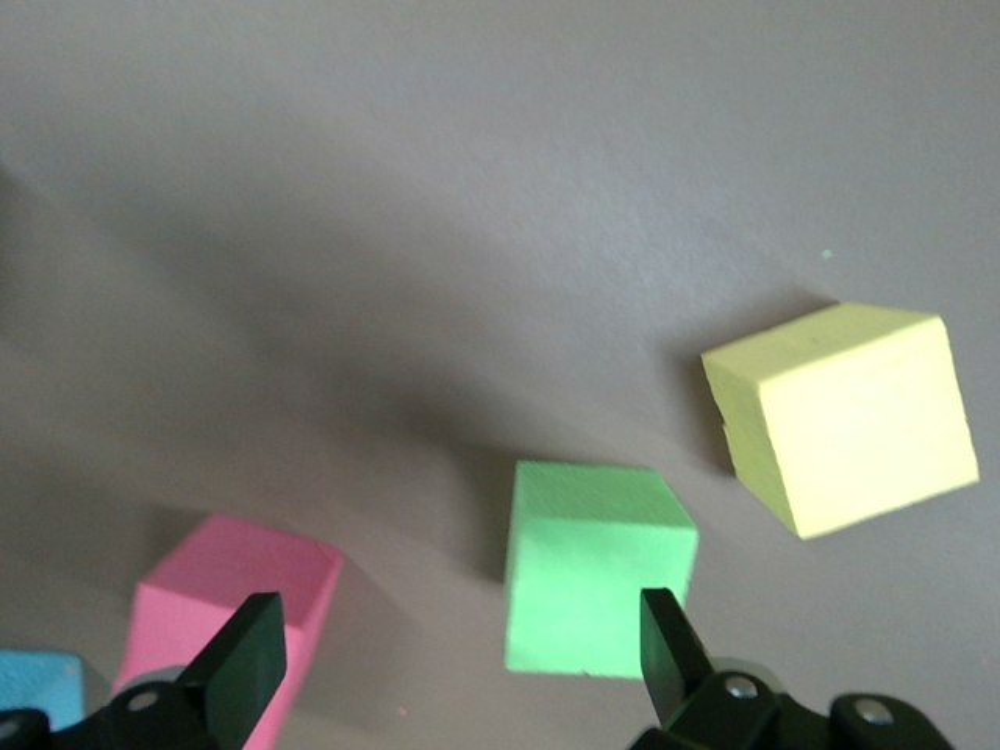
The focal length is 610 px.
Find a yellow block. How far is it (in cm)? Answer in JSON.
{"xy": [841, 407], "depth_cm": 19.3}
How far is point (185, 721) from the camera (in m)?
0.097
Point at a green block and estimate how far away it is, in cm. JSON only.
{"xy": [602, 535], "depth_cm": 19.6}
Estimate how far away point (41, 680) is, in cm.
26.2
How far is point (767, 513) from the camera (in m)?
0.261
